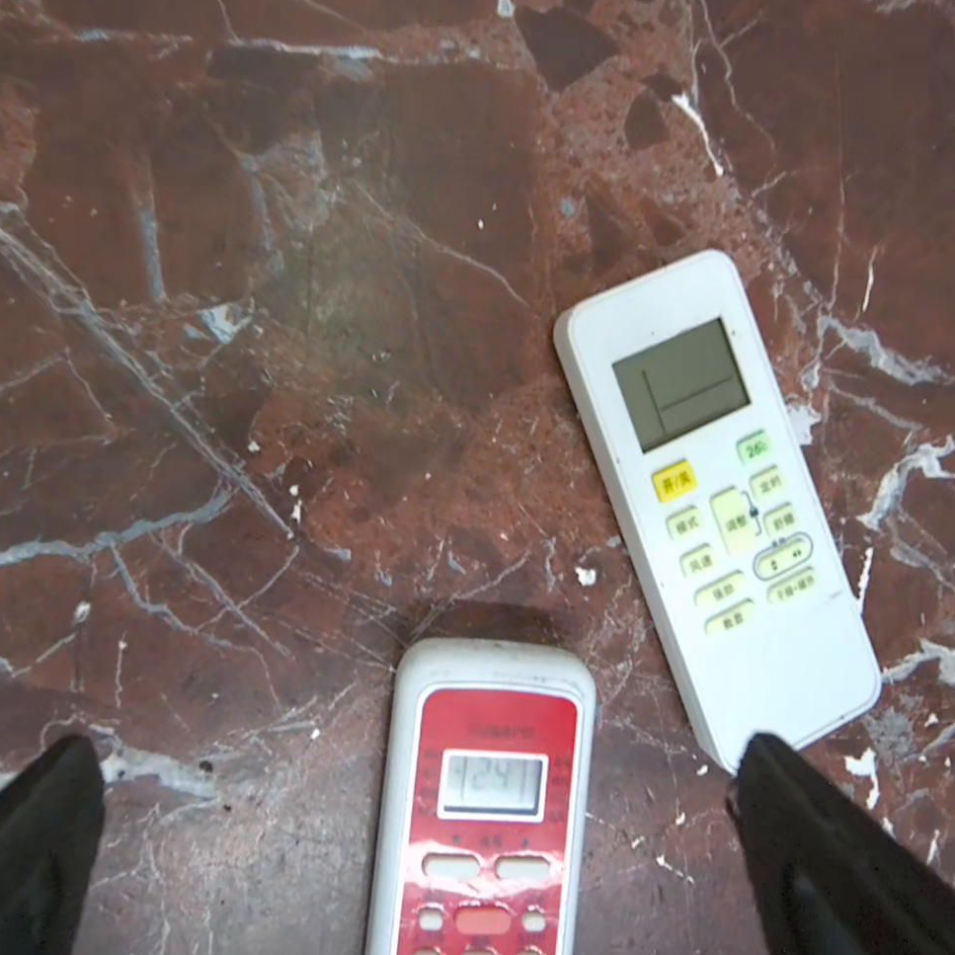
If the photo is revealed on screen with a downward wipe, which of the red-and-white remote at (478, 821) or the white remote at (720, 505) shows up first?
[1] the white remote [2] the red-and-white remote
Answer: [1]
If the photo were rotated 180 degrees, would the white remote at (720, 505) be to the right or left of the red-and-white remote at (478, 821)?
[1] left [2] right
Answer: [1]
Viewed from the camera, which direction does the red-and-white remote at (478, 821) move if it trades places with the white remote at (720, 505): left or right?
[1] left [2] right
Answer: [2]
